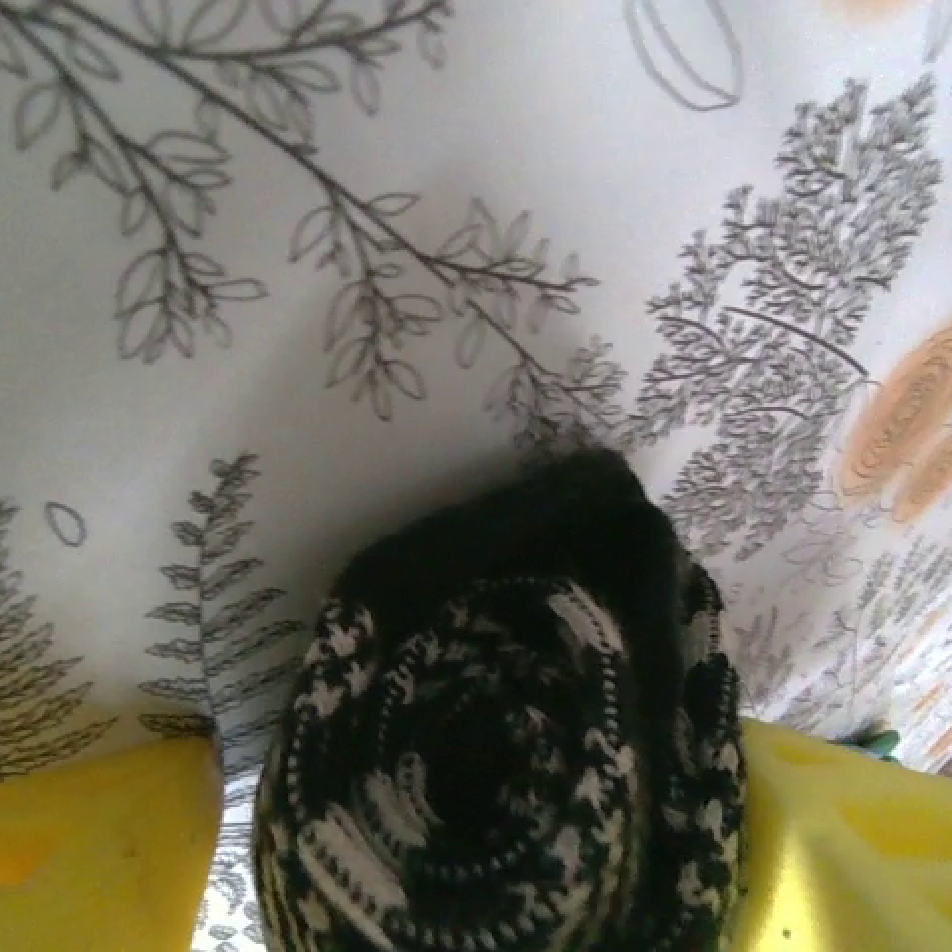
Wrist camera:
For pointing straight at the black-and-cream sock near (490, 754), is the needed shift up or down in the camera frame? Use a full sentence.
Answer: For the jaws to point directly at the black-and-cream sock near (490, 754), the camera frame direction is up.
Tell me the sideways offset of the black-and-cream sock near (490, 754) relative to the end effector. Use a full sentence.
Answer: To be in line with the black-and-cream sock near (490, 754), the fingertips should slide 0.004 meters right.
i need the depth for the black-and-cream sock near (490, 754)
Use a full sentence.
Answer: The camera is separated from the black-and-cream sock near (490, 754) by 0.076 meters.
